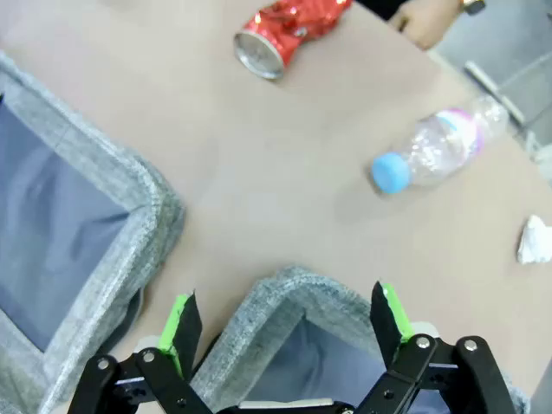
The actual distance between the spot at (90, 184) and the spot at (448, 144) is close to 29.9 centimetres.
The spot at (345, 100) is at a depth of 27.8 centimetres.
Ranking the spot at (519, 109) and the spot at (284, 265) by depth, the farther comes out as the spot at (519, 109).
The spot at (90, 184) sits 23.0 centimetres from the camera.
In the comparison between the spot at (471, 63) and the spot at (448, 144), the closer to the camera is the spot at (448, 144).
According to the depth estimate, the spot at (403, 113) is 28.6 centimetres from the camera.
